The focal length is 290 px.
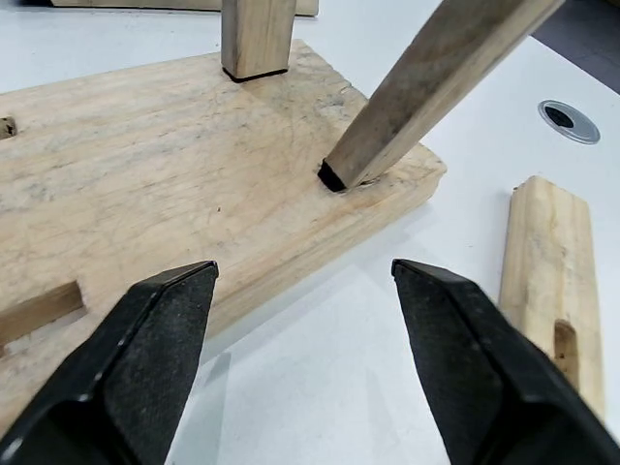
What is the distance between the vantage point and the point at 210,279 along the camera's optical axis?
0.10 m

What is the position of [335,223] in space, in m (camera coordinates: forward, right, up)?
(0.125, 0.012, 0.012)

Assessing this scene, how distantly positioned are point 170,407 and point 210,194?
79 mm

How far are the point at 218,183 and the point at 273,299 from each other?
0.06 m

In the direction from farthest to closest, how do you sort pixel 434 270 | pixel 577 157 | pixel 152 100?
pixel 577 157 → pixel 152 100 → pixel 434 270

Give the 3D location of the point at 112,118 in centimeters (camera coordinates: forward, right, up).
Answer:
(13.4, -8.8, 6.0)

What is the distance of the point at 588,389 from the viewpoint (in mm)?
118

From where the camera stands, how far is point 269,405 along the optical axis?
11.2 centimetres

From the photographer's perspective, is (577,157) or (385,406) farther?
(577,157)

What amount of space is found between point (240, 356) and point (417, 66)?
12.1cm

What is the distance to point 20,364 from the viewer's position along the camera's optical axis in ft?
0.27

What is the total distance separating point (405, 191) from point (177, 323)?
11.6cm

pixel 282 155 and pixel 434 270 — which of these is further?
pixel 282 155

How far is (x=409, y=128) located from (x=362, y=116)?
1.8cm

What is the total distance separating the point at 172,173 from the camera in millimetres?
124

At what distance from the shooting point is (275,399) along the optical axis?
0.11m

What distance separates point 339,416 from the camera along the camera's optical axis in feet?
0.38

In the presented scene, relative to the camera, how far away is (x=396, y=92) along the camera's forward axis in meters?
0.10

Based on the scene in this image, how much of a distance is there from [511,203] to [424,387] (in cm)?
16.5

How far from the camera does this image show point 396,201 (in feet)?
0.47

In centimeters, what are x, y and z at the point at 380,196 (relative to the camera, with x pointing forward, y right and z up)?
(13.7, 3.4, 2.5)

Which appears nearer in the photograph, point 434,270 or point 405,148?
point 434,270

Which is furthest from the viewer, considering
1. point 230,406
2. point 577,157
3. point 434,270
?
point 577,157
